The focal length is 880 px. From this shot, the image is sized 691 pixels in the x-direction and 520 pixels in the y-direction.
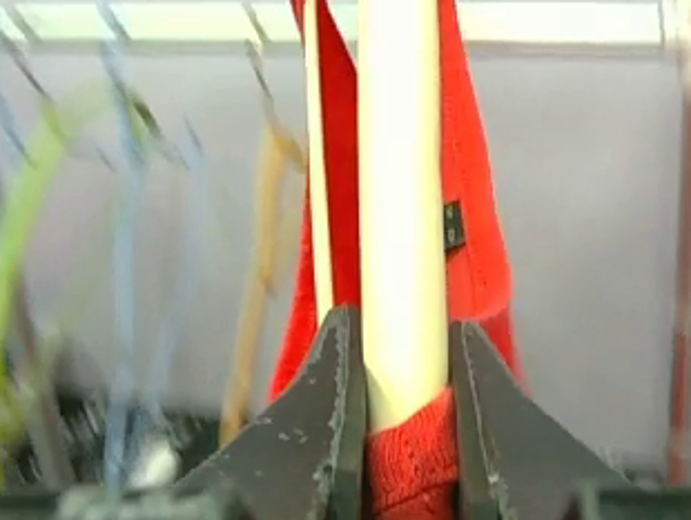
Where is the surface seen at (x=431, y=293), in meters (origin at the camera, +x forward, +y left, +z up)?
(0.115, -0.011, -0.004)

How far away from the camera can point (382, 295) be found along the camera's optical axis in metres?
0.114

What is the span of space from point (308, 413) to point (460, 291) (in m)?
0.059

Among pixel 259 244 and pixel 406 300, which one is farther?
pixel 259 244

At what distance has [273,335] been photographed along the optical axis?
3.250 ft

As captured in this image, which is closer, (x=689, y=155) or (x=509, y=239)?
(x=689, y=155)

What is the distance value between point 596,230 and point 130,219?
1.587 feet

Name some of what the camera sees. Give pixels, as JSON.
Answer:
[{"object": "cream hanger", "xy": [400, 121]}]

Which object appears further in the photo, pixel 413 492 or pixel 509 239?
pixel 509 239

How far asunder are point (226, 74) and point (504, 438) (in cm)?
78.0

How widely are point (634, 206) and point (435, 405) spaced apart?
28.71 inches

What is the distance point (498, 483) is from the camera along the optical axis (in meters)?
0.078

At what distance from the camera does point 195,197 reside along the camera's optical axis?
3.017 ft

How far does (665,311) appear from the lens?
32.94 inches

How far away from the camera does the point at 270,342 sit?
99.8 cm

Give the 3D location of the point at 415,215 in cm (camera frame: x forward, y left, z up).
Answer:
(11.6, -1.0, 0.6)

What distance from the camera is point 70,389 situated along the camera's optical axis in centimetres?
111.5

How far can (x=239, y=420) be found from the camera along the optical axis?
3.410ft
